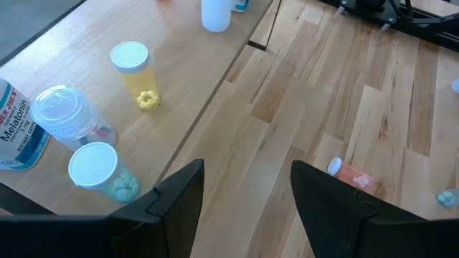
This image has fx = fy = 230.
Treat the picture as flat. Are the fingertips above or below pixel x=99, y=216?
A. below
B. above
B. above
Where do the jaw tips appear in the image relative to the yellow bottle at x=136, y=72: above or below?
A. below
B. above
A. below
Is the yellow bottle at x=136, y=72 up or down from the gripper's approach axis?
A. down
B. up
B. up
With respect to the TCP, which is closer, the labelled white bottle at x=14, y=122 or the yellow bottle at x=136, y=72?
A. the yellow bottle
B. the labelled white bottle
A. the yellow bottle
